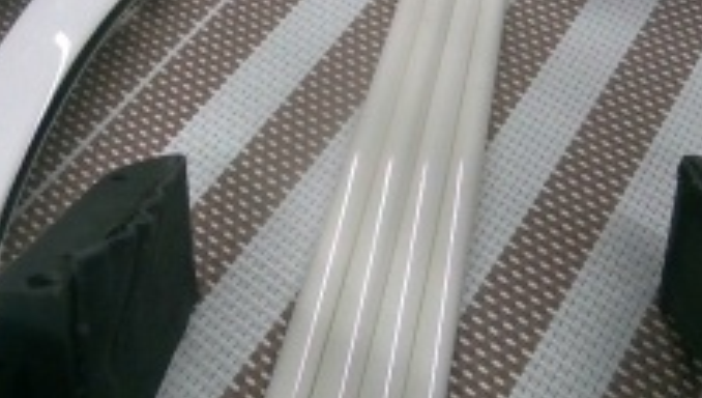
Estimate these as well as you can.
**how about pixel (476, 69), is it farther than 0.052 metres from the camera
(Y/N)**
Y

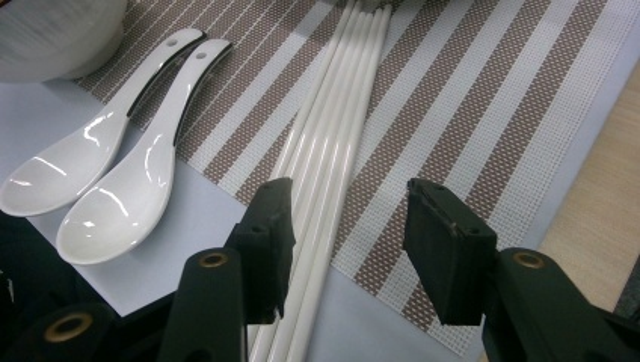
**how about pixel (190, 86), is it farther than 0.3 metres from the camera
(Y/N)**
N

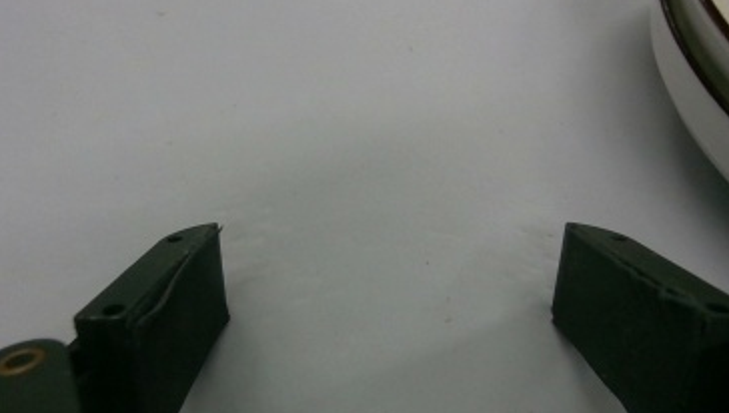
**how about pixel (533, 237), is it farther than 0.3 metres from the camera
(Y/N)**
N

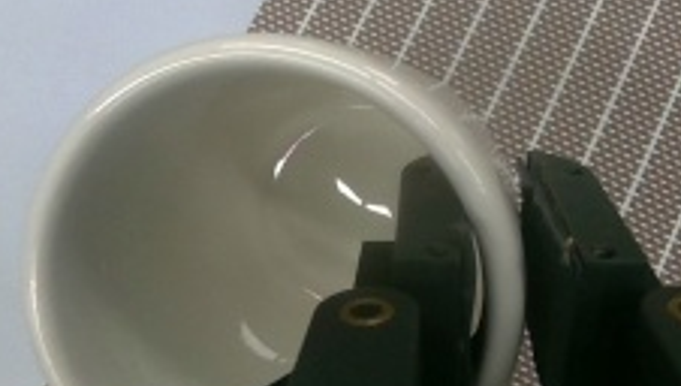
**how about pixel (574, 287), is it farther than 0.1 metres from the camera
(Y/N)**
N

